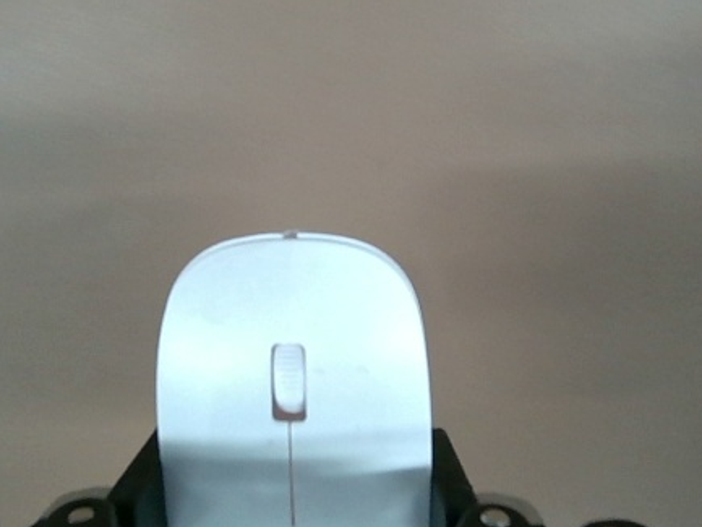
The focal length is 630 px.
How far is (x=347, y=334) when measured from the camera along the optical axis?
0.126m

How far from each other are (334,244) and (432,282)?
0.185 metres

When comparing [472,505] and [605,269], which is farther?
[605,269]

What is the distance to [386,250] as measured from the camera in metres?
0.303

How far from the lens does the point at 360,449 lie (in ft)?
0.425

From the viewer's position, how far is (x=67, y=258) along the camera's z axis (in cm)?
31.0

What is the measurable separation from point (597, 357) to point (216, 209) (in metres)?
0.201

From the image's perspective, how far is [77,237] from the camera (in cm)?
30.7

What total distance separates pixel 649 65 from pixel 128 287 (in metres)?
0.265

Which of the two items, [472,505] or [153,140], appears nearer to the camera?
[472,505]

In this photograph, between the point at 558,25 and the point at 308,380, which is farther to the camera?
the point at 558,25

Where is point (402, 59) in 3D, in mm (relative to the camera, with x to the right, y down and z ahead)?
(23, -91, 277)

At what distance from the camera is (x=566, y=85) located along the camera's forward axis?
278mm

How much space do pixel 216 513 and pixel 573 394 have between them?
0.773 feet

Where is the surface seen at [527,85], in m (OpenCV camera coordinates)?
(0.079, -0.080, 0.278)

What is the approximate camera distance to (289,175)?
0.294 metres

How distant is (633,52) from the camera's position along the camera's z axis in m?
0.273

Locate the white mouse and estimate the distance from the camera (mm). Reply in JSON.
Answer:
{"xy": [294, 411], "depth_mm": 128}
